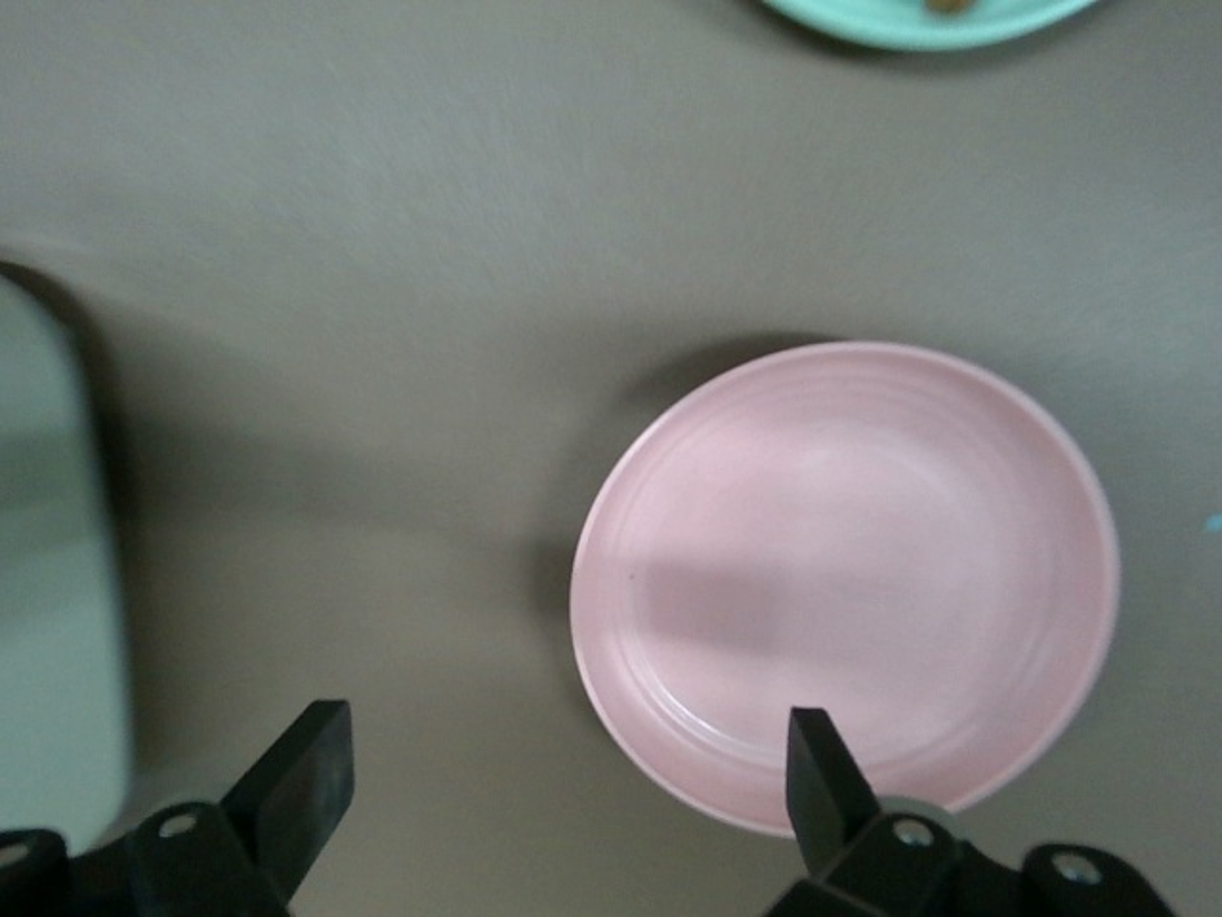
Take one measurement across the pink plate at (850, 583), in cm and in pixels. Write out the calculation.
True size ≈ 20.9 cm
Opposite edges: (571, 625), (1115, 543)
Size in pixels = sqrt((1115 - 571)^2 + (625 - 543)^2) = 550 px
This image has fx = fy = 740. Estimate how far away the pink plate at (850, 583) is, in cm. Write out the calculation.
Distance = focal length * true size / size in pixels = 740 * 20.9 / 550 = 28.1 cm
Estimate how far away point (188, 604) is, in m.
0.302
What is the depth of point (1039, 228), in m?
0.258
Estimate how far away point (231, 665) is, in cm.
30.9
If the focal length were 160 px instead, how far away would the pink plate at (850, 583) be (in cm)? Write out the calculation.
Distance = focal length * true size / size in pixels = 160 * 20.9 / 550 = 6.1 cm
